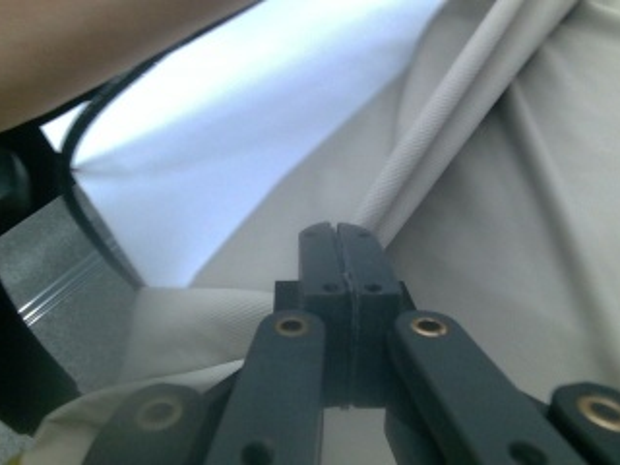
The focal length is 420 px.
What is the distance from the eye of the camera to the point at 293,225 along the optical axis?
0.24 metres

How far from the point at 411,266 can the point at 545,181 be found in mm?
85

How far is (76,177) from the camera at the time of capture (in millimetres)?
315

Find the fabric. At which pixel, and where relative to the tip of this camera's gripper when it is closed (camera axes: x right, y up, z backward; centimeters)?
(564, 194), offset (12.1, 2.5, -10.0)

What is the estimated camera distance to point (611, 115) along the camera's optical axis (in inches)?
9.40

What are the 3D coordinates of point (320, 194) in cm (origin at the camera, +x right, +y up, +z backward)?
(0.6, 2.2, -24.9)

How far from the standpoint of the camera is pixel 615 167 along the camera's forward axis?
0.708ft

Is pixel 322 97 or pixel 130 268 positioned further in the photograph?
pixel 322 97

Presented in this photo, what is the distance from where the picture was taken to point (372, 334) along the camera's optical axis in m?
0.08

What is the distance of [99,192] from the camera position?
29.6 centimetres

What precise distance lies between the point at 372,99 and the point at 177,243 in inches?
6.53

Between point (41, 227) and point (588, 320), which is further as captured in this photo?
point (41, 227)

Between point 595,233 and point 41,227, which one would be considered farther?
point 41,227

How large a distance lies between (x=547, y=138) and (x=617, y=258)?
0.08m

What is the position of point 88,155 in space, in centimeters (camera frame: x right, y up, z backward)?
(-17.7, 6.1, -32.9)

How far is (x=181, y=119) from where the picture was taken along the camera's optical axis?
0.34 metres

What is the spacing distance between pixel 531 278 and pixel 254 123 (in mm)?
210

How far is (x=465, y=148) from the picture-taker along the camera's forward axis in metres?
0.25
